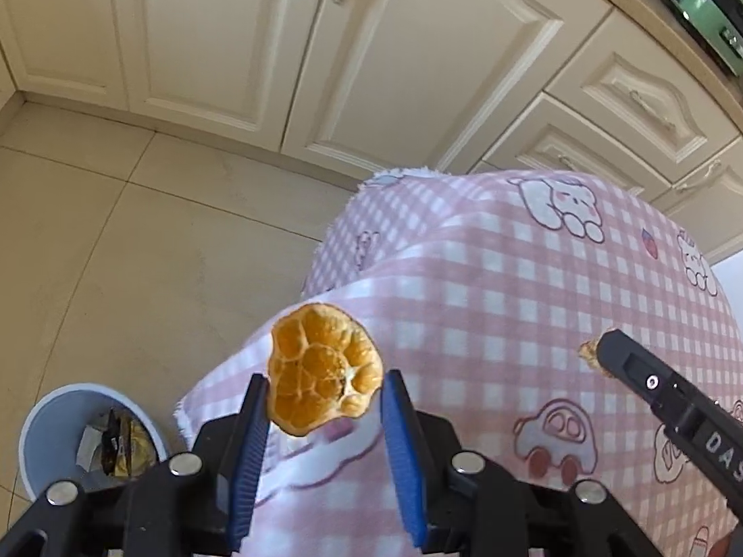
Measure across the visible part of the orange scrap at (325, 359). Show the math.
Real size: about 3.7 cm
Edge pixels: (324, 422), (326, 303)
Apparent size = sqrt((326 - 324)^2 + (422 - 303)^2) = 119 px
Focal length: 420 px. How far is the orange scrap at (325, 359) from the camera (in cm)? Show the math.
Depth = focal length * real size / apparent size = 420 * 3.7 / 119 = 13.1 cm
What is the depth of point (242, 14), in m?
0.611
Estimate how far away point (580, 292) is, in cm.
22.2
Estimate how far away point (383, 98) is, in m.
0.735
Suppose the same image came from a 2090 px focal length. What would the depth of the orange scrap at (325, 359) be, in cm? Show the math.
Depth = focal length * real size / apparent size = 2090 * 3.7 / 119 = 65.0 cm
